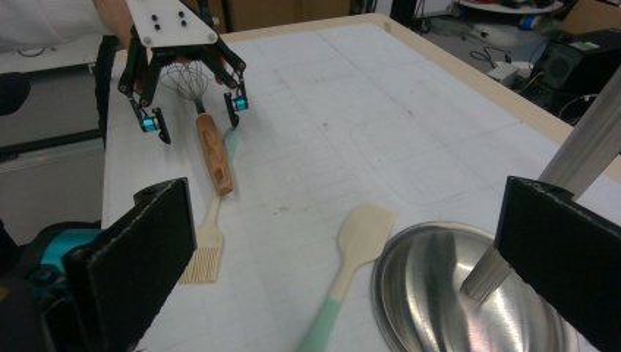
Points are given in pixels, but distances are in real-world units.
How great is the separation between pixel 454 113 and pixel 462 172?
4.67 inches

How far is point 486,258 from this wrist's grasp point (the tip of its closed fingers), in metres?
0.149

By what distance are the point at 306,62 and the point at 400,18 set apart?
41.47 inches

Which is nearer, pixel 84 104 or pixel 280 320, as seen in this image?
pixel 280 320

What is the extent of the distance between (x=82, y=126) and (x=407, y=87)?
152.0 cm

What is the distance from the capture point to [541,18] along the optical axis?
2.363 meters

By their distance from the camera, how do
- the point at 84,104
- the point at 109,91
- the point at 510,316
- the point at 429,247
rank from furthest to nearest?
the point at 84,104, the point at 109,91, the point at 429,247, the point at 510,316

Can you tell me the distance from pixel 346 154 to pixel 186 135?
0.643ft

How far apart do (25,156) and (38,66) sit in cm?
70.7

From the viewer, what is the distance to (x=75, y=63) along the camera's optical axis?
5.680 feet

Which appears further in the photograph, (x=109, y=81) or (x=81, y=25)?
(x=109, y=81)

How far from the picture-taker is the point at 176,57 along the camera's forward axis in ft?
1.050

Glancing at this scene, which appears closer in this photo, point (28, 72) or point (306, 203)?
point (306, 203)

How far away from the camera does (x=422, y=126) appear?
0.408 metres

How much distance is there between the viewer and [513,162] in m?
0.360

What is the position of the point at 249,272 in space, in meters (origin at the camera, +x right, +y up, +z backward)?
(-0.050, -0.080, -0.261)

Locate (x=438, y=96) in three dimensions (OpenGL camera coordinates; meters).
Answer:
(0.186, 0.115, -0.463)

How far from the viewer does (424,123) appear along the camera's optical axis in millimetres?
411

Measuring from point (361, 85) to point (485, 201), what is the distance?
250 mm

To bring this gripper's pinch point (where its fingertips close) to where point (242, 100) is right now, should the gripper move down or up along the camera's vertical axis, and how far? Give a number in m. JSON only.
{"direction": "up", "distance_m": 0.088}

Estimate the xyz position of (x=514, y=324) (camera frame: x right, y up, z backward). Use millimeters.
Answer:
(147, -108, -227)

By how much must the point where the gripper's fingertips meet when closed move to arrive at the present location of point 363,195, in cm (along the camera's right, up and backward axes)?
(4.5, -1.4, -21.0)

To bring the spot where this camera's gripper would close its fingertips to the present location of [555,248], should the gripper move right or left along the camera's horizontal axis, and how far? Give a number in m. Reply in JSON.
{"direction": "right", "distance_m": 0.048}

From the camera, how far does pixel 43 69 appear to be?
66.58 inches

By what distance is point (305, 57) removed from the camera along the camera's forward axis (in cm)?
54.7

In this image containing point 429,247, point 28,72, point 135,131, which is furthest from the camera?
point 28,72

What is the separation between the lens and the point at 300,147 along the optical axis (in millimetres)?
375
